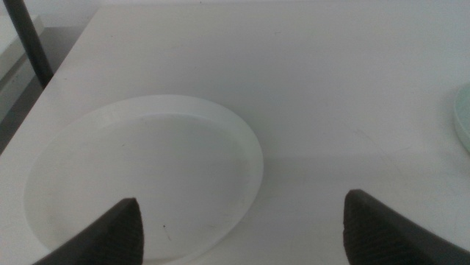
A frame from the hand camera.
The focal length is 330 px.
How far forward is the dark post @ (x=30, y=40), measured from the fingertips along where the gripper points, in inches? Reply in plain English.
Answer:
Projected onto the approach axis, the distance from the fingertips to the dark post @ (x=30, y=40) comes to 11 in.
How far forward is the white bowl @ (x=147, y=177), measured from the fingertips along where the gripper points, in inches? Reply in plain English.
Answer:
Projected onto the approach axis, the distance from the fingertips to the white bowl @ (x=147, y=177) comes to 6 in.
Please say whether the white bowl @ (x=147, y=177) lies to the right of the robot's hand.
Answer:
No.
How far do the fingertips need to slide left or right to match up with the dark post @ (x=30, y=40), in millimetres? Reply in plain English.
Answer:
Taken left-right from the claw, the dark post @ (x=30, y=40) is located 233 mm left.
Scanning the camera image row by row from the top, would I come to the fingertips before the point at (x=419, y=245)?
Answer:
Yes.
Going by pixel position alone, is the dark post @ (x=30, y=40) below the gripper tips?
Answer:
No.
